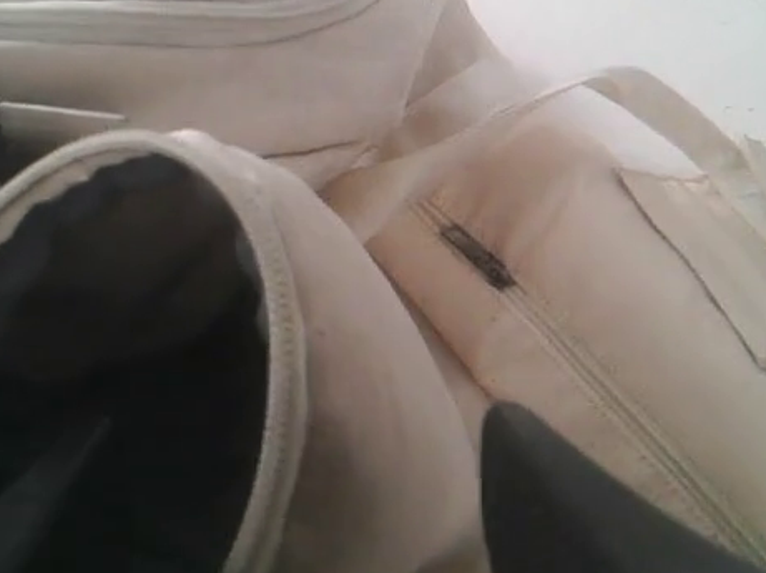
Q: Is the zipper slider near <486, 263> less than 0.1 m from the gripper's fingertips?
A: nope
